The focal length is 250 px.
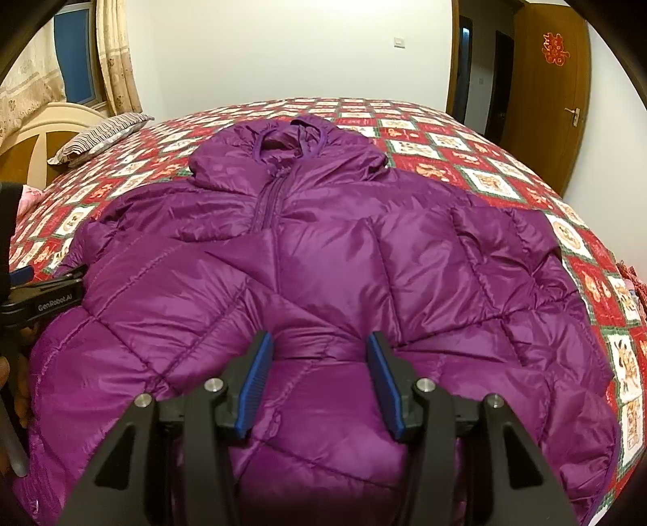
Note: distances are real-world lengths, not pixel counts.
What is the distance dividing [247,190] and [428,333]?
173 mm

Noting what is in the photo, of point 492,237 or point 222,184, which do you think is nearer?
point 492,237

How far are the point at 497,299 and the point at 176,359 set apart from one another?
0.574 ft

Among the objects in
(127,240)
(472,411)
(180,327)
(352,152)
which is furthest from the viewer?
(352,152)

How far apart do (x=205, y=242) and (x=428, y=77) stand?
2.17 m

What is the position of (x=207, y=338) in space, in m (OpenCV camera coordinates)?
(-0.055, 0.032, 0.115)

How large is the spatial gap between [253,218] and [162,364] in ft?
0.39

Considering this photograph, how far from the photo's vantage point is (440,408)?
6.2 centimetres

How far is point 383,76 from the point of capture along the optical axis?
4.541 ft

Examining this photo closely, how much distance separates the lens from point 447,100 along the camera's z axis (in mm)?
1451

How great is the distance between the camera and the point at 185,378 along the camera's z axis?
10.0 cm

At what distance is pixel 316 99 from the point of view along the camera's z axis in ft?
2.77

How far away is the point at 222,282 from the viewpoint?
0.13 meters

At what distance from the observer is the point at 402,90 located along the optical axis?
4.759 ft

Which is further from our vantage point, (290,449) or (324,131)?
(324,131)

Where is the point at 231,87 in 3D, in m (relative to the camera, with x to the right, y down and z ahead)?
(-0.664, -1.487, 1.450)

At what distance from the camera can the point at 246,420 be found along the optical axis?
6.8cm

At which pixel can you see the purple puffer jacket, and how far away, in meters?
(324, 251), 0.140 meters
